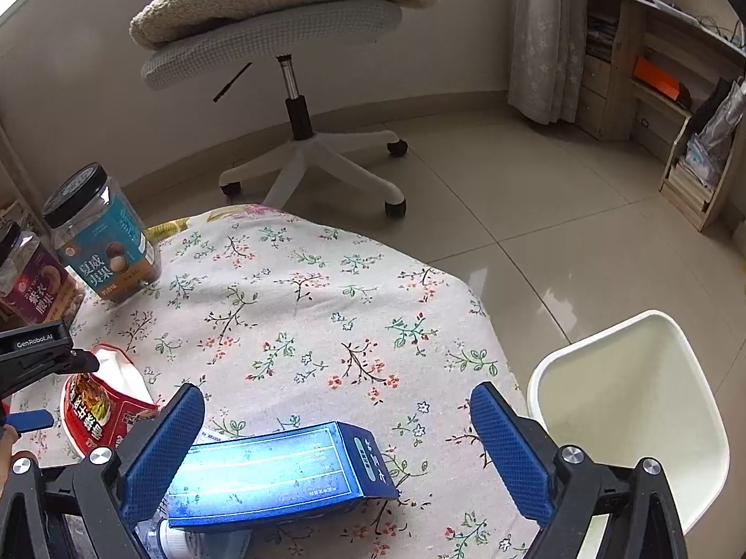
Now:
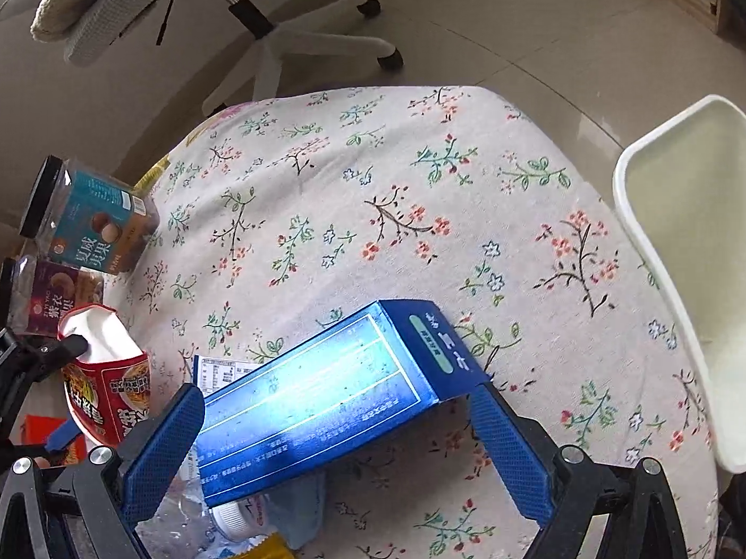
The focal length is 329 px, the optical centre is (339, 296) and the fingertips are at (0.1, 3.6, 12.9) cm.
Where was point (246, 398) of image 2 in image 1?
[221, 458]
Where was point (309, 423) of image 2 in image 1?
[269, 488]
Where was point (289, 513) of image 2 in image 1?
[219, 553]
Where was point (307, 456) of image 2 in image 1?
[262, 509]
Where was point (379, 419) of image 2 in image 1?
[321, 497]
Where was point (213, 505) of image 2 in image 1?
[170, 527]
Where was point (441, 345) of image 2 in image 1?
[371, 462]
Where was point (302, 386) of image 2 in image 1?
[267, 462]
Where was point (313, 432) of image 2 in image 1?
[271, 494]
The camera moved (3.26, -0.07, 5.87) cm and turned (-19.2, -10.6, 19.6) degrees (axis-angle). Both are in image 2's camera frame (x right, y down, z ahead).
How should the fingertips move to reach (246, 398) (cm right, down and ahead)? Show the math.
Same point in image 1: (221, 458)
Lens distortion: large, but it has little effect on this depth
With the camera's turn undone = (221, 458) rotated by (19.2, 10.6, -19.6) degrees = (329, 351)
Disparity in x = 329 - 246 = 83 px
Pixels from centre = 329 - 339 = -10 px
Depth = (focal length · move right - pixels from centre · move ahead) / disparity = (329 · 3.26 - (-10) · 5.87) / 83 = (1072.54 - (-58.7)) / 83 = 1131.24 / 83 = 13.6 cm
Right of the camera ≈ -4.1 cm
Down from the camera ≈ 4.5 cm
From the fingertips = (right, down, depth) - fingertips = (-4.1, 4.5, 13.6) - (0.1, 3.6, 12.9) = (-4.2, 0.9, 0.7) cm
Between the fingers? maybe
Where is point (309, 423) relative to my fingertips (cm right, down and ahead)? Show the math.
Same point in image 1: (269, 488)
Lens distortion: large, but it has little effect on this depth
With the camera's turn undone = (269, 488) rotated by (19.2, 10.6, -19.6) degrees = (377, 362)
Disparity in x = 377 - 309 = 68 px
Pixels from centre = 377 - 339 = 38 px
Depth = (focal length · move right - pixels from centre · move ahead) / disparity = (329 · 3.26 - 38 · 5.87) / 68 = (1072.54 - 223.06) / 68 = 849.48 / 68 = 12.5 cm
Right of the camera ≈ -1.2 cm
Down from the camera ≈ 5.1 cm
From the fingertips = (right, down, depth) - fingertips = (-1.2, 5.1, 12.5) - (0.1, 3.6, 12.9) = (-1.3, 1.5, -0.4) cm
Between the fingers? maybe
